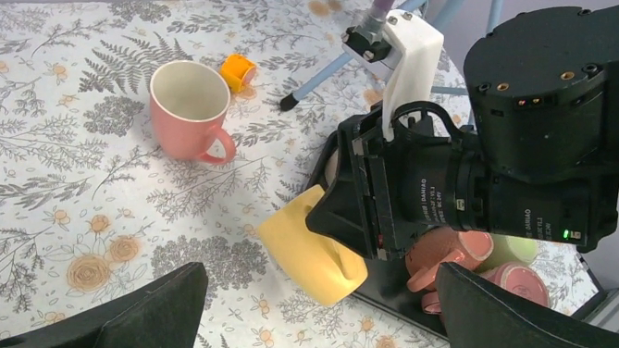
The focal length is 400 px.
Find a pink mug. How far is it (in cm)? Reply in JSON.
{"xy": [190, 90], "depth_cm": 45.7}
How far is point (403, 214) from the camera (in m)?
0.257
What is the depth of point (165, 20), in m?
0.575
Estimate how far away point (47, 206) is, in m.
0.419
